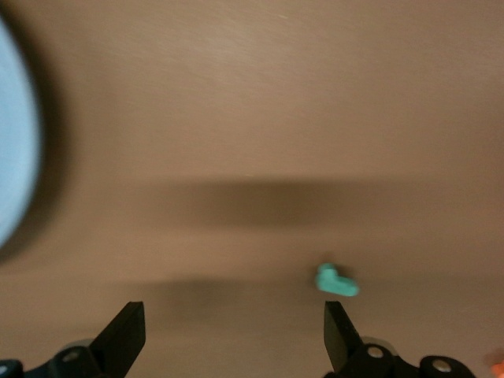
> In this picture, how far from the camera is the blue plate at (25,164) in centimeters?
about 16.0 cm
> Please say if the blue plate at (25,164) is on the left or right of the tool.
left
